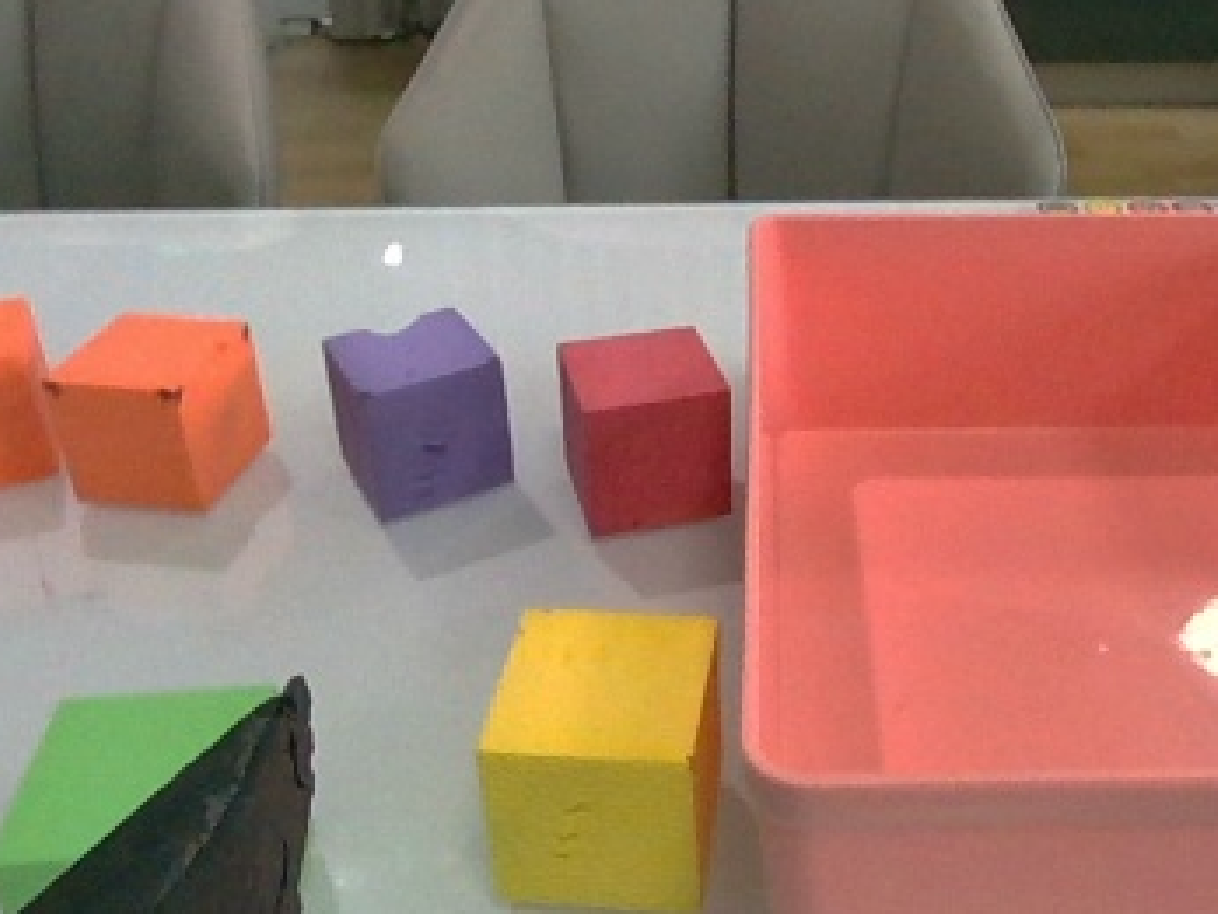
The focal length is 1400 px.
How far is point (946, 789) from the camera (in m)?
0.308
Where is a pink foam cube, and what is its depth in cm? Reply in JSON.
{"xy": [642, 393], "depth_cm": 55.1}
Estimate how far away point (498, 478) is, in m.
0.601
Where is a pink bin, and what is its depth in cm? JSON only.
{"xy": [1149, 541], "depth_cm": 55.8}
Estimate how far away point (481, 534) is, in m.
0.578
